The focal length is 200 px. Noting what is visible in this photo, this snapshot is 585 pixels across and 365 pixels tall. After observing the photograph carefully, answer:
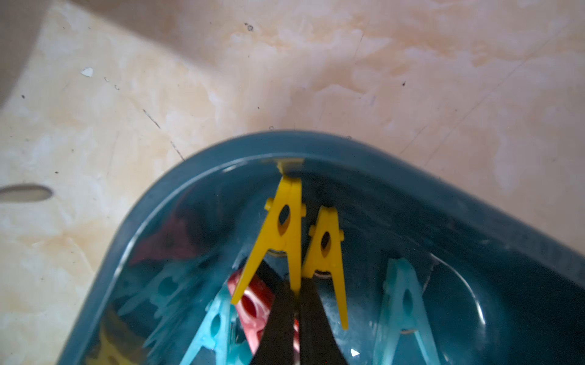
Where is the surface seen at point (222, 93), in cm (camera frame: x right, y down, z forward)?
(-3.9, -4.5, 11.4)

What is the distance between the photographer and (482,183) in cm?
10.4

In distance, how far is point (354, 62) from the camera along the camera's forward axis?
0.109 metres

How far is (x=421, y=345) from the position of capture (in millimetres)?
97

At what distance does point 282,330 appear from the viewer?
65mm

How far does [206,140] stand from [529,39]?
0.171 meters

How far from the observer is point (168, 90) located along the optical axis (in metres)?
0.117

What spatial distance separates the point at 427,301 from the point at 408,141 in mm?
74

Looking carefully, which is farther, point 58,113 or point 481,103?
point 58,113

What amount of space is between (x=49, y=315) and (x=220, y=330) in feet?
0.390

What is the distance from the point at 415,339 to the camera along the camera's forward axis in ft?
0.319

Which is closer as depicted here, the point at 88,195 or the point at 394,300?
the point at 394,300

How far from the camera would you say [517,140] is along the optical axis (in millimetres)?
102

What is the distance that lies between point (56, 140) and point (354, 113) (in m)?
0.180

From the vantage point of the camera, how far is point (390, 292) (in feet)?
0.315

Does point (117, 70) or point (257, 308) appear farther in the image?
point (117, 70)

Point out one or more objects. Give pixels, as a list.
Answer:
- box wall (316, 145)
- yellow clothespin (282, 234)

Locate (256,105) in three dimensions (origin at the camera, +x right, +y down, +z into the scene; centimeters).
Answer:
(-2.0, -3.9, 11.3)
